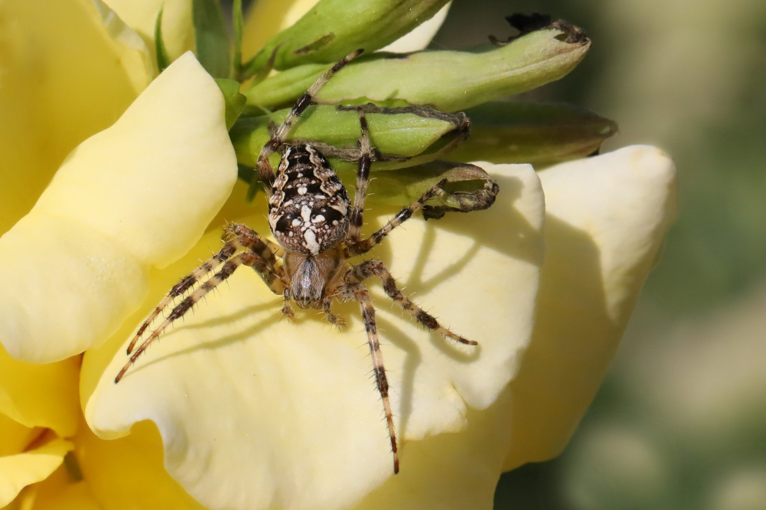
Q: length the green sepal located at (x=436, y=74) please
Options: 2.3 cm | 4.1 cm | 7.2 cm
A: 2.3 cm
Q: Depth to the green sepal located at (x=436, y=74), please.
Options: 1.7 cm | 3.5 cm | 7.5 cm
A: 7.5 cm
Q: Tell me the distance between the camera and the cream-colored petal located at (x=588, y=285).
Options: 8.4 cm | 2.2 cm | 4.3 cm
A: 8.4 cm
